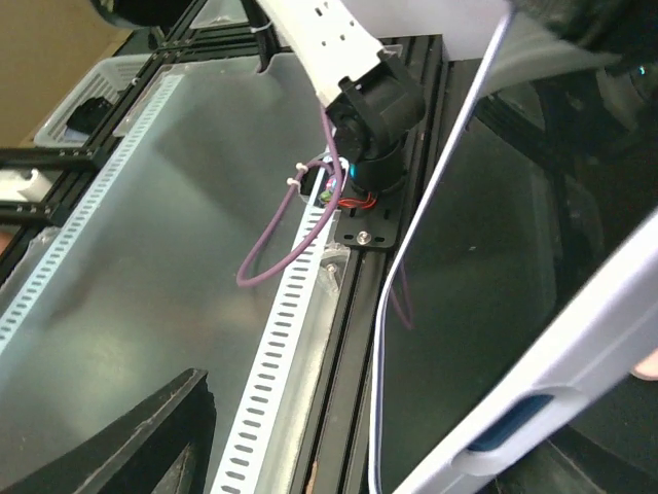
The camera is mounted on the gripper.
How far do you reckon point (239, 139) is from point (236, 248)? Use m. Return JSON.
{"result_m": 0.205}
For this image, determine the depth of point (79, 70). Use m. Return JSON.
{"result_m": 2.630}
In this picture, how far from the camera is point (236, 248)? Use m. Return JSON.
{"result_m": 0.493}
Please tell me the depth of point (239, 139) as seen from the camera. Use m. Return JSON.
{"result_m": 0.612}
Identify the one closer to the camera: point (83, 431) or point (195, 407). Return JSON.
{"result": "point (195, 407)"}
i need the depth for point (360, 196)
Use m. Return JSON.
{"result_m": 0.471}
